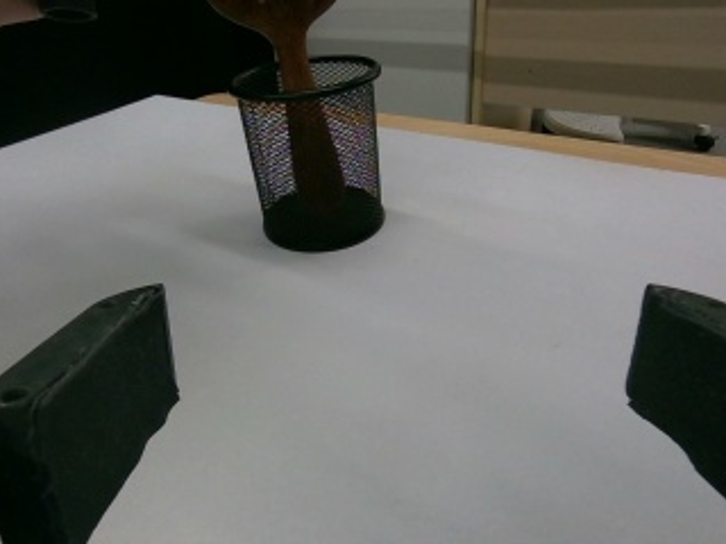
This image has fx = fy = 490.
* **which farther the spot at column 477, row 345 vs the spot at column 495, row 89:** The spot at column 495, row 89.
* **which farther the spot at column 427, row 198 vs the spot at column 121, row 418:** The spot at column 427, row 198.
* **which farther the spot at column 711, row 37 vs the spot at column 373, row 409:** The spot at column 711, row 37.
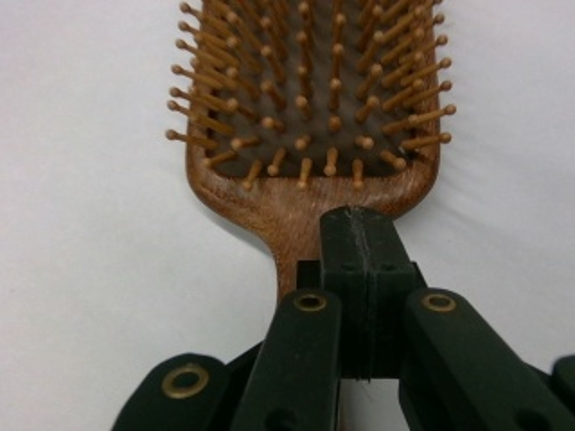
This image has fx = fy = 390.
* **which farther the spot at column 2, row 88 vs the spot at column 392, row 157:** The spot at column 2, row 88.
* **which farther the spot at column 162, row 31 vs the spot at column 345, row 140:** The spot at column 162, row 31.
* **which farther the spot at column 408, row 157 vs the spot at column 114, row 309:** The spot at column 114, row 309.
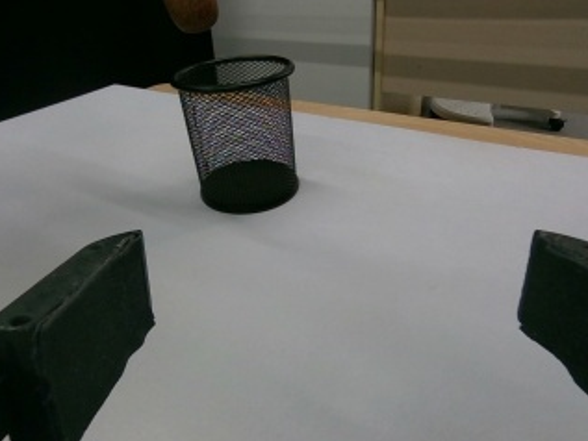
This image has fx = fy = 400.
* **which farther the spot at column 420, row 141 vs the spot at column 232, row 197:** The spot at column 420, row 141.
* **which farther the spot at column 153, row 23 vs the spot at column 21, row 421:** The spot at column 153, row 23.
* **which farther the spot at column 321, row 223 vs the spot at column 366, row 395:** The spot at column 321, row 223.
